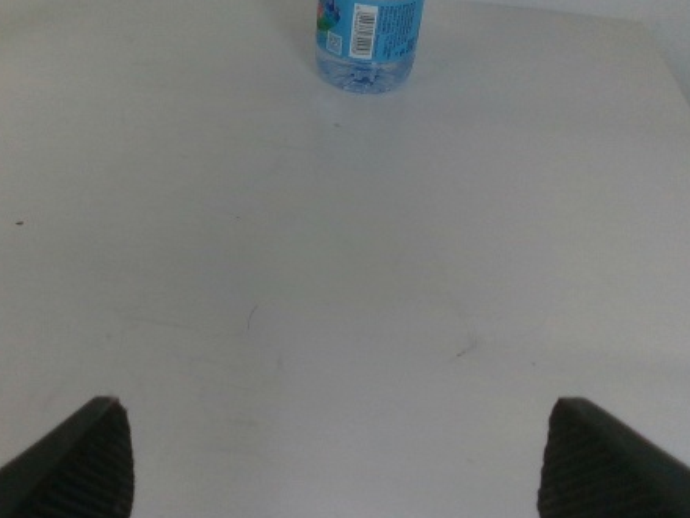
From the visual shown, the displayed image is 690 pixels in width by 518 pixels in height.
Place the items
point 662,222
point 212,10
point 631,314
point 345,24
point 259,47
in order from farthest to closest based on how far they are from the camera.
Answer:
point 212,10 → point 259,47 → point 345,24 → point 662,222 → point 631,314

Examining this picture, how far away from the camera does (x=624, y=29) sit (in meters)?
0.592

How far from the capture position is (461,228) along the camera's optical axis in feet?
1.223

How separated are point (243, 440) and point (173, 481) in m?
0.029

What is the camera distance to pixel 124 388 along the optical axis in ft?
0.895

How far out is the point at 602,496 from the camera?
99mm

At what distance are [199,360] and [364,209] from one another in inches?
5.14

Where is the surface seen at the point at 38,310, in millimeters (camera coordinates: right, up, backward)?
(-131, -22, -297)

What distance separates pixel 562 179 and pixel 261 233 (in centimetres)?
18.2

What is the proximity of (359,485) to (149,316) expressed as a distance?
0.115 m

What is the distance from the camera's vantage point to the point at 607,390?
11.88 inches

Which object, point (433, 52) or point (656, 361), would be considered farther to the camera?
point (433, 52)

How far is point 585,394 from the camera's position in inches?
11.75

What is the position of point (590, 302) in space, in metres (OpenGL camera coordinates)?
(0.114, -0.020, -0.340)

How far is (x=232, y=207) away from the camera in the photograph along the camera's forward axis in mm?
363

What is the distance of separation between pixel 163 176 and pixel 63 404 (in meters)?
0.150

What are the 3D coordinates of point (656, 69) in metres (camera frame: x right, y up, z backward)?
(0.230, 0.140, -0.542)

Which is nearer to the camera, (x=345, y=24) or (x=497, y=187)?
(x=497, y=187)

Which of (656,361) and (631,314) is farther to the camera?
(631,314)

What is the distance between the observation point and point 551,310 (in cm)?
33.4

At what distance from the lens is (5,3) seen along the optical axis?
51.1 centimetres

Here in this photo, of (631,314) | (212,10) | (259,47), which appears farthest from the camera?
(212,10)

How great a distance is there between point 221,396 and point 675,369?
19.3 cm
